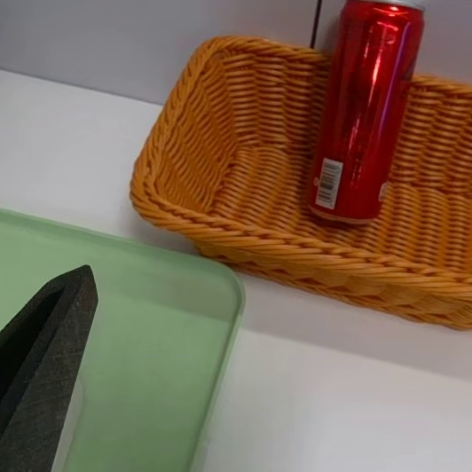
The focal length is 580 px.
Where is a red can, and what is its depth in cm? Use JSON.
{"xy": [383, 22], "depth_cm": 37.0}
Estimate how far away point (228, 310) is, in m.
0.417
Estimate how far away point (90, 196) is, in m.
0.468
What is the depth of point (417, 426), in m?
0.383
